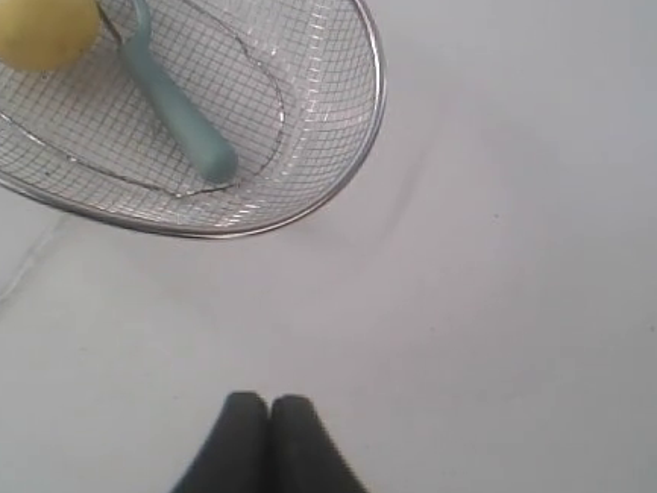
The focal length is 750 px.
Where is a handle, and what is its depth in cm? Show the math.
Position in the image: (199, 140)
Endpoints: (122, 48), (229, 176)
Span in pixels = √((229 - 122)² + (176 - 48)²) = 167 px
True span ≈ 10.1 cm
Distance = focal length · true span / span in pixels = 750 · 10.1 / 167 = 45.4 cm
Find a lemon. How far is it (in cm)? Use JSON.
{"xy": [37, 15], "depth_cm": 37.6}
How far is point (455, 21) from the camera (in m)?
0.50
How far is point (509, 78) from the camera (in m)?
0.49
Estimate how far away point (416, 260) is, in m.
0.45
